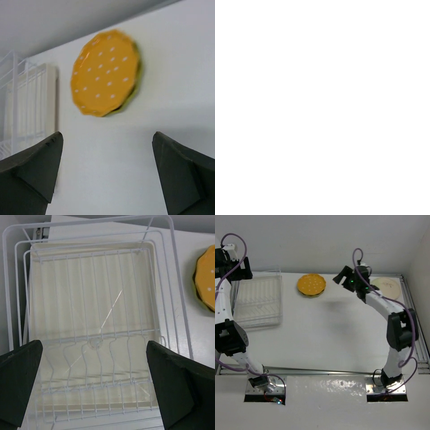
### Quick one: how much further out is the surface at (34, 280) than the surface at (207, 396)? I need it in inches. Format: JSON
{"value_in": 13.5}

### The surface at (109, 311) is how far from the camera? I need it in inches. Format: JSON
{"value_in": 16.6}

### I'd like the distance from the camera to the surface at (84, 226). I need it in inches. Format: JSON
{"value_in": 18.0}

### Quick check: how far is the surface at (123, 346) from the surface at (74, 227)? I need it in inches. Format: JSON
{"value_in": 13.1}

### Is the surface at (2, 287) nearer than 40 inches to the camera or not? Format: JSON
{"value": true}

### Under 40 inches from the camera, the surface at (74, 227)? Format: JSON
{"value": true}

### Is the surface at (123, 346) out past 40 inches from the camera? Format: JSON
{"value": false}

